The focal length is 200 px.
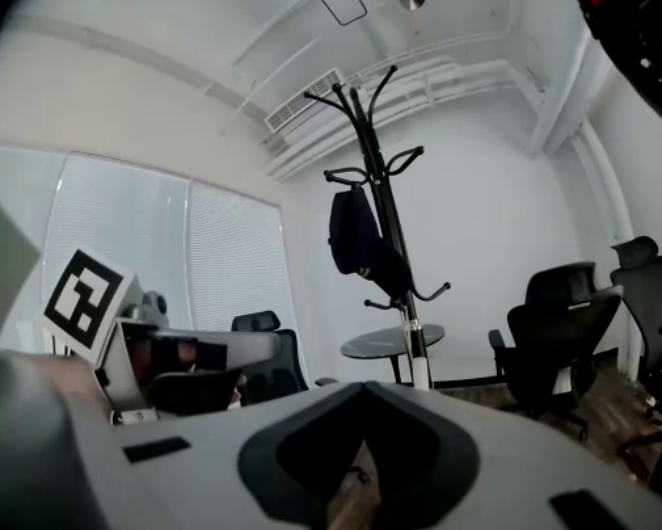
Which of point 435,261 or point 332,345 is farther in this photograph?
point 332,345

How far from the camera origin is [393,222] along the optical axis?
0.463 metres

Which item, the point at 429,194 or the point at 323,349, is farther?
the point at 323,349

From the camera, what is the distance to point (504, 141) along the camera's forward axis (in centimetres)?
126.8

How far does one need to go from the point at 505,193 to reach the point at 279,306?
2.424 meters

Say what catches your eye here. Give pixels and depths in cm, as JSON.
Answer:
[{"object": "rack", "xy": [388, 214], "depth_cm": 46.7}]

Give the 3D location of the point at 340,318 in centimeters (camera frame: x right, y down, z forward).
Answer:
(9.5, 59.2, 215.7)

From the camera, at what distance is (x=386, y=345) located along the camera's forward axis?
3.922ft

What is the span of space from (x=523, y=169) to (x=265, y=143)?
2.917 meters

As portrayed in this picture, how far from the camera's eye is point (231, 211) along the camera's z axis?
1913 mm

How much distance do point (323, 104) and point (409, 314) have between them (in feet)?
6.993

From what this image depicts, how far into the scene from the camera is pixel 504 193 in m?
1.279

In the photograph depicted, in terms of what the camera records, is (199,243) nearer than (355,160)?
Yes

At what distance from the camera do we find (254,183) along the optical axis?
2209 millimetres

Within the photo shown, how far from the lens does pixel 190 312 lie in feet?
4.607

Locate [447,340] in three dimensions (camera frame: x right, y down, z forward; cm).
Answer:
(102.3, 66.3, 148.0)

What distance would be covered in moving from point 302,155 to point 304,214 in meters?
0.724

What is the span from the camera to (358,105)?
530mm
